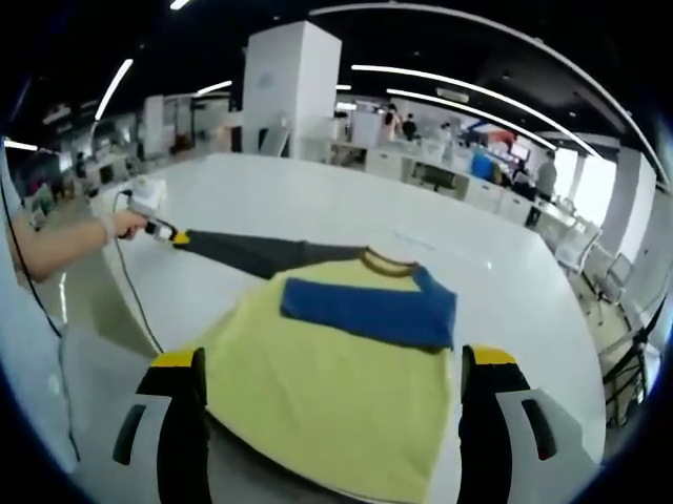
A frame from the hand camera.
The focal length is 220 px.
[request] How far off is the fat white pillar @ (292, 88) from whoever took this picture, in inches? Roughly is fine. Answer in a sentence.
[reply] The depth of the fat white pillar @ (292, 88) is 89 in.
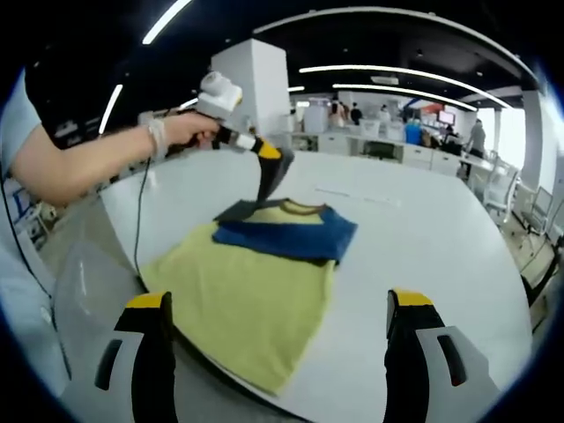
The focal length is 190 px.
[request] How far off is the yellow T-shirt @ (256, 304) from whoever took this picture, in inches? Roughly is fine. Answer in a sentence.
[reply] The depth of the yellow T-shirt @ (256, 304) is 10 in.
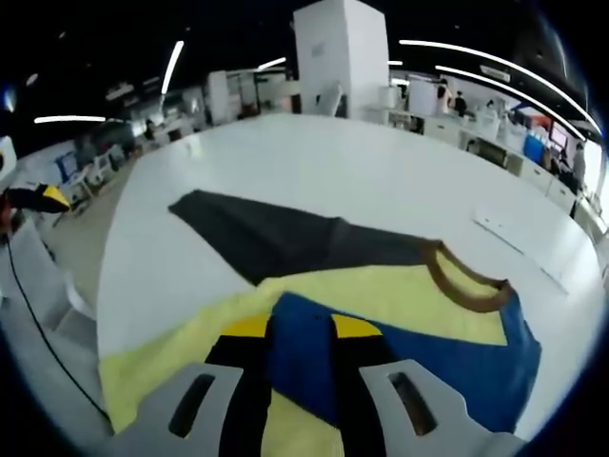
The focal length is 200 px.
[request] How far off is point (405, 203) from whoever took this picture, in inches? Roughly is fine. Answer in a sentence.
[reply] The depth of point (405, 203) is 12 in.
